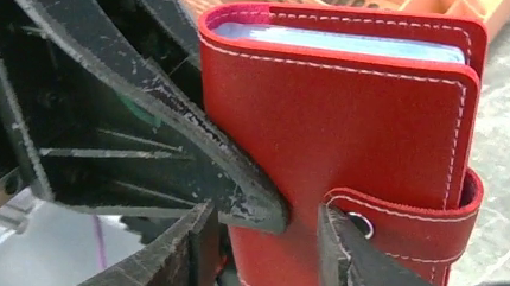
* **the wallet located at (350, 122) offset from gripper (L/R):** right: 2 cm
